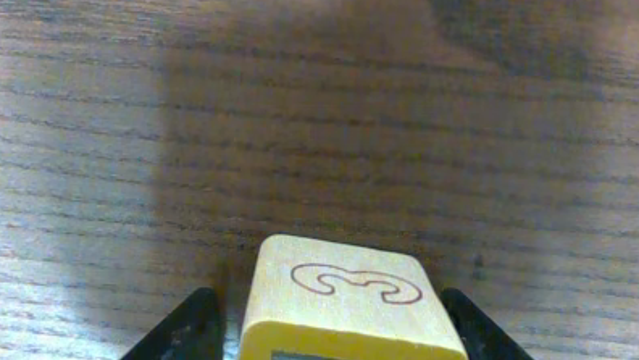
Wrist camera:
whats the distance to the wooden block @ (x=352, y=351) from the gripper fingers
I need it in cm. 2.9 cm
